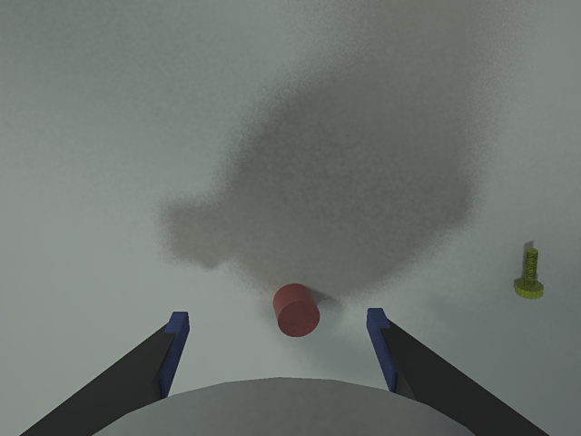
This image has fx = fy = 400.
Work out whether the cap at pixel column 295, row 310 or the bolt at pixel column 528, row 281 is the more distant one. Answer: bolt
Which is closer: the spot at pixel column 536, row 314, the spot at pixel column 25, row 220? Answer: spot at pixel column 25, row 220
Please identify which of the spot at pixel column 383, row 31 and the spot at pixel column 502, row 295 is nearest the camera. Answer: spot at pixel column 383, row 31
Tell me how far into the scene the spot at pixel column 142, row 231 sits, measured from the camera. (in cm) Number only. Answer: 15.4
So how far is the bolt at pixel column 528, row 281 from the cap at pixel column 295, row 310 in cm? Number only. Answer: 11.6
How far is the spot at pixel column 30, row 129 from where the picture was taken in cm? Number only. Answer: 13.4
